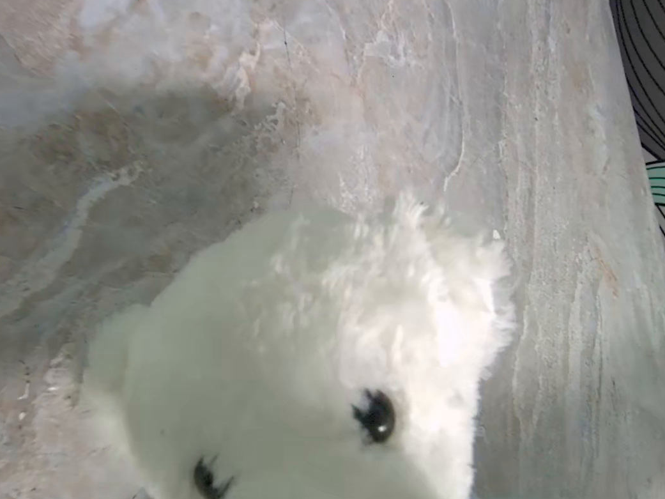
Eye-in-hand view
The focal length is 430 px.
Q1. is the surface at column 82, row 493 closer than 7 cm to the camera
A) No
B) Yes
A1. A

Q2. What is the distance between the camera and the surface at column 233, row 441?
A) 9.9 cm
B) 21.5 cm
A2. A

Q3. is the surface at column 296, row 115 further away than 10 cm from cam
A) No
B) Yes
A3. B

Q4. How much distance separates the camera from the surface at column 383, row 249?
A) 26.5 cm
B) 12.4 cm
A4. B

